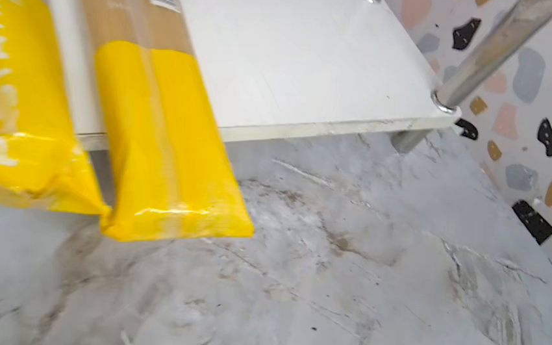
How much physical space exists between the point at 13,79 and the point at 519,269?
510 mm

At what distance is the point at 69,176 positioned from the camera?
20.8cm

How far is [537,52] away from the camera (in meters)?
0.61

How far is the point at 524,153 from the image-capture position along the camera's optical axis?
2.054ft

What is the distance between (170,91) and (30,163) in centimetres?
11.4

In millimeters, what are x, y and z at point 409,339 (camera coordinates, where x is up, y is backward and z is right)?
(-135, -380, 111)

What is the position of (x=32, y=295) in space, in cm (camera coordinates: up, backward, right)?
(-7.4, -25.6, -15.8)

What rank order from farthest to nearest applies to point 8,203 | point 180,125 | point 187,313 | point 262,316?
point 262,316 → point 187,313 → point 180,125 → point 8,203

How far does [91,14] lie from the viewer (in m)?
0.30

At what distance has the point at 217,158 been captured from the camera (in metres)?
0.28

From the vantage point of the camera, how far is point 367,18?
0.53 m

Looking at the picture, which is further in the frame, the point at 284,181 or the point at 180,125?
the point at 284,181

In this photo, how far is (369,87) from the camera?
45.0 centimetres

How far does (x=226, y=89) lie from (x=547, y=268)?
1.364ft

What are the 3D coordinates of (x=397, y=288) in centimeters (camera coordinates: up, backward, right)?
(-10.1, -40.7, 10.7)

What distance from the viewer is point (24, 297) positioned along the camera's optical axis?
0.830 feet

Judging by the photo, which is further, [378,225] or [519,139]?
[519,139]

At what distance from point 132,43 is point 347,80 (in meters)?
0.22

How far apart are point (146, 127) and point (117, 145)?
21 millimetres

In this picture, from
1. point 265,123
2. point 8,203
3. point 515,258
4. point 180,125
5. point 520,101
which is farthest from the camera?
point 520,101

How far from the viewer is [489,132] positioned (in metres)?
0.66

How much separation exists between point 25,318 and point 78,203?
0.09m
